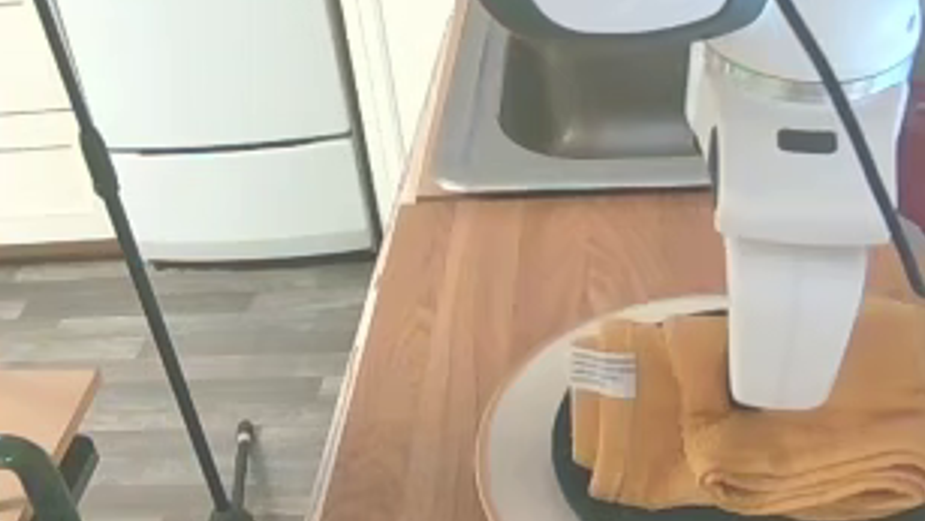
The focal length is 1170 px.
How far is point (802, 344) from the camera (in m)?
0.441
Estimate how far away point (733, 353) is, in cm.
45.2
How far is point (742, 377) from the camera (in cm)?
45.6
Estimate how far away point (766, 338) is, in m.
0.443
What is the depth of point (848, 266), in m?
0.429
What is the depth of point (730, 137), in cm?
43.9
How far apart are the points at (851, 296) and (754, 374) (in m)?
0.051
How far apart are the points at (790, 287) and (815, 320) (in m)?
0.016
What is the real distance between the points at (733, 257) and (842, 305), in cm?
4.3
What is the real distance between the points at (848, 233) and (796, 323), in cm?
4.2
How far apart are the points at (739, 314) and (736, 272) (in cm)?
1.7
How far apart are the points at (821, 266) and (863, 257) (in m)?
0.016
